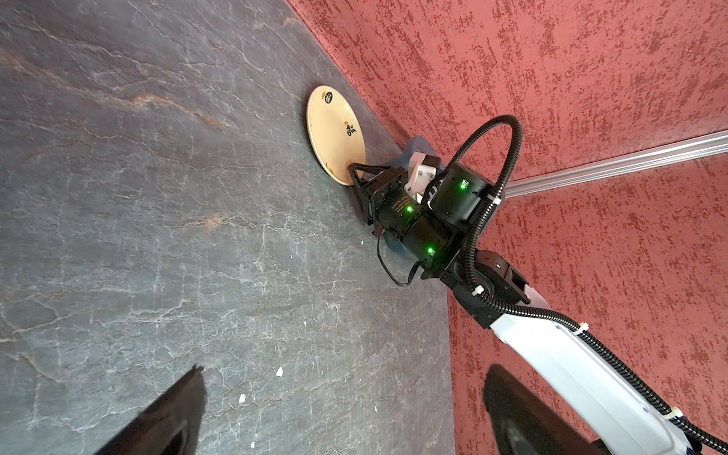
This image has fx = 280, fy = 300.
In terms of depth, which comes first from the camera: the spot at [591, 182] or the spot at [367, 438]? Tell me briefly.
The closer one is the spot at [367, 438].
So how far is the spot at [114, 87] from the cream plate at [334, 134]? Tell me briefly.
~30 cm
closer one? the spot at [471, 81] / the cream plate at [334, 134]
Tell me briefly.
The cream plate at [334, 134] is nearer the lens.
